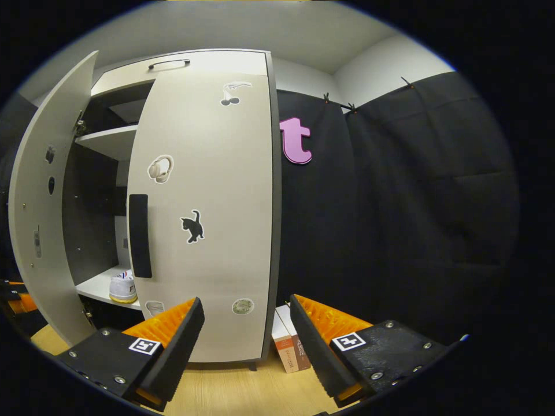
the white shoe at column 124, row 286 range from camera (millimeters) = 245
the small box at column 289, row 347 depth estimate (millimeters) = 316
depth of the point at column 178, row 277 (millimeters) = 246
depth to the point at column 351, row 147 (millimeters) = 967
camera-to-point at column 126, row 257 distance (millimeters) = 467
distance from camera to the point at column 325, row 192 (millimeters) = 873
the point at column 350, row 335-to-point at column 274, row 141 depth gap (millimeters) = 248
est. distance the small box at column 289, row 347 to the white shoe at column 124, row 286 (millimeters) = 408
